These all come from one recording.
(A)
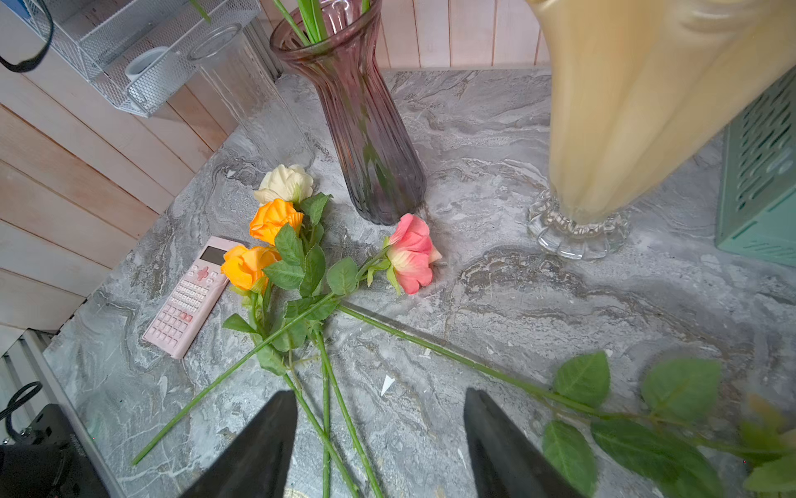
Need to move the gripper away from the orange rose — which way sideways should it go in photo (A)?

right

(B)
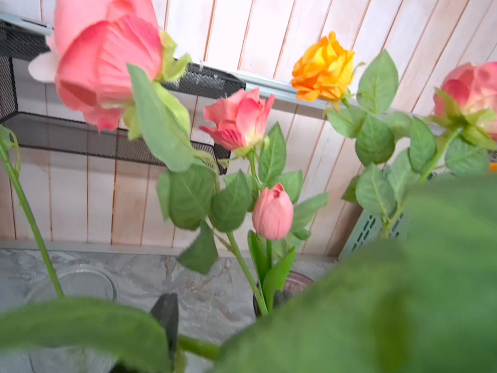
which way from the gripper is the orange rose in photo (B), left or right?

right

